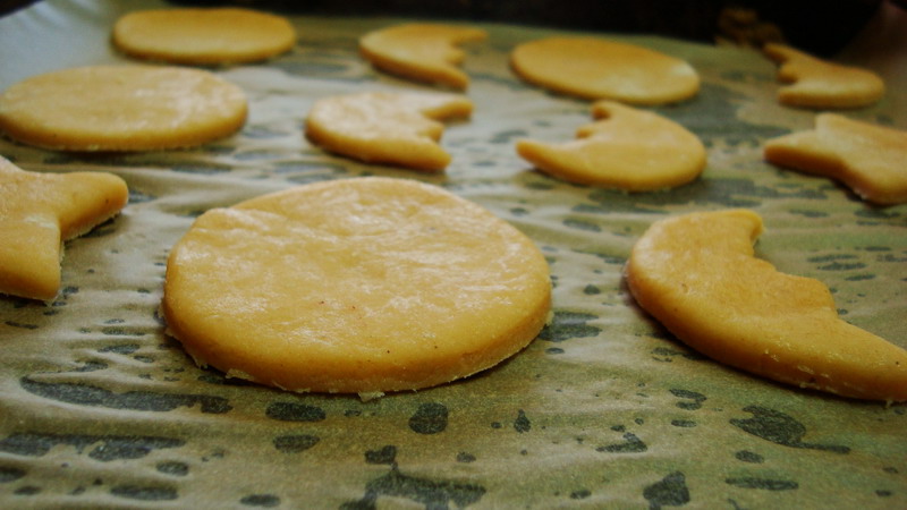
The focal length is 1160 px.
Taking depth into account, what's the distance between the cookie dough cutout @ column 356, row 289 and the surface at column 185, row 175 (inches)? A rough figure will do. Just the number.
2
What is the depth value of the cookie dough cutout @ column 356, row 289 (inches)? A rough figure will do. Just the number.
7
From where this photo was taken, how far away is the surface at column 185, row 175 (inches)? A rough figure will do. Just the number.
9
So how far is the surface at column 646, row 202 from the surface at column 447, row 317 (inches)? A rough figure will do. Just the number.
3
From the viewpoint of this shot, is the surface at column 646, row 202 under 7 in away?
Nope
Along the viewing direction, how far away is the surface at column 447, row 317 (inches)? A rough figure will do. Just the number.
7
